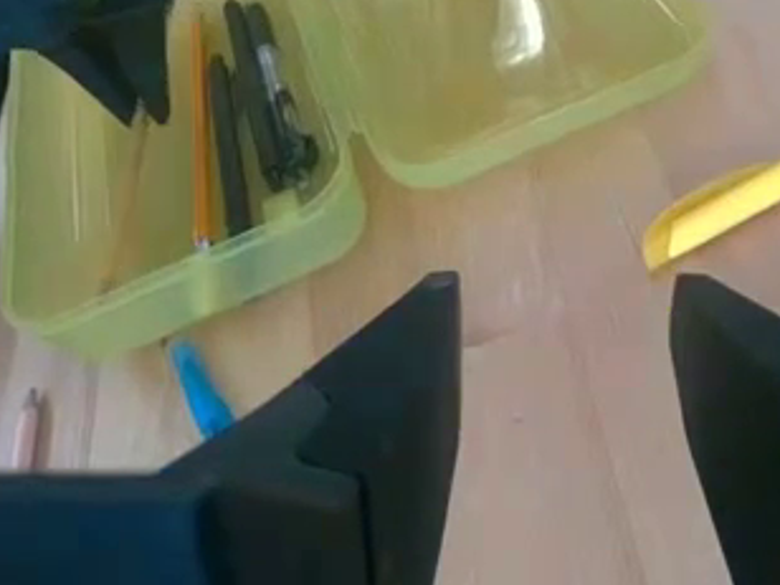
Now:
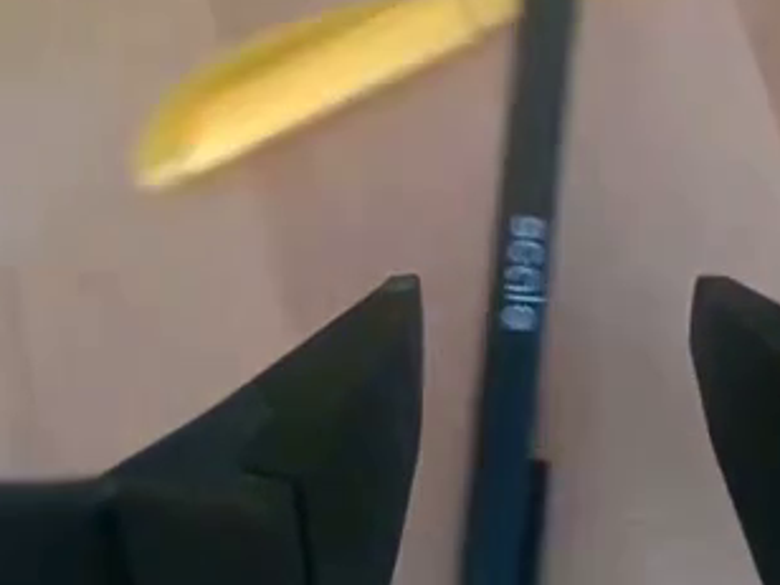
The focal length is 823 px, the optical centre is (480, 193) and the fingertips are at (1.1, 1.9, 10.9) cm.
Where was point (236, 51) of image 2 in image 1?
[687, 196]
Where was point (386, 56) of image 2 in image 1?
[767, 193]
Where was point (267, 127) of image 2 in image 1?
[707, 234]
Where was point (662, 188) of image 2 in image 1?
out of view
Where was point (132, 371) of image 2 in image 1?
[645, 365]
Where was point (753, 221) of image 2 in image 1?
out of view
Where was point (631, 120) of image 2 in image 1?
out of view
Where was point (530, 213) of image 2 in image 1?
out of view
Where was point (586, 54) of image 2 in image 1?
out of view
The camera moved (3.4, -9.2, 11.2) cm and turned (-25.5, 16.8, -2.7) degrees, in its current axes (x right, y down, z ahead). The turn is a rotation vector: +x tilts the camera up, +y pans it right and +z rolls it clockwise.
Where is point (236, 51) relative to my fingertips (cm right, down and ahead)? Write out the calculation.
Same point in image 1: (687, 196)
Lens distortion: small
Corrected for the turn = (687, 196) rotated by (25.5, -16.8, 2.7) degrees = (455, -187)
Disparity in y = -187 - 51 = -238 px
Pixels from centre = -187 - 193 = -380 px
Depth = (focal length × move down - pixels from centre × move ahead) / disparity = (823 × (-9.2) - (-380) × 11.2) / (-238) = (-7571.6 - (-4256)) / (-238) = -3315.6 / (-238) = 13.9 cm
Right of the camera = (x - centre x) × depth / focal length = (236 - 480) × 13.9 / 823 = -4.1 cm
Down from the camera = (y - centre y) × depth / focal length = (51 - 193) × 13.9 / 823 = -2.4 cm
From the fingertips = (right, down, depth) - fingertips = (-4.1, -2.4, 13.9) - (1.1, 1.9, 10.9) = (-5.2, -4.3, 3.0) cm
Would the fingertips close on that exact spot? no
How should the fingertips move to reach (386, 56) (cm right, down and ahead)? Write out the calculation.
Same point in image 1: (767, 193)
Lens distortion: small
Corrected for the turn = (767, 193) rotated by (25.5, -16.8, 2.7) degrees = (535, -181)
Disparity in y = -181 - 56 = -237 px
Pixels from centre = -181 - 193 = -374 px
Depth = (focal length × move down - pixels from centre × move ahead) / disparity = (823 × (-9.2) - (-374) × 11.2) / (-237) = (-7571.6 - (-4188.8)) / (-237) = -3382.8 / (-237) = 14.3 cm
Right of the camera = (x - centre x) × depth / focal length = (386 - 480) × 14.3 / 823 = -1.6 cm
Down from the camera = (y - centre y) × depth / focal length = (56 - 193) × 14.3 / 823 = -2.4 cm
From the fingertips = (right, down, depth) - fingertips = (-1.6, -2.4, 14.3) - (1.1, 1.9, 10.9) = (-2.7, -4.3, 3.4) cm
Would the fingertips close on that exact spot? no
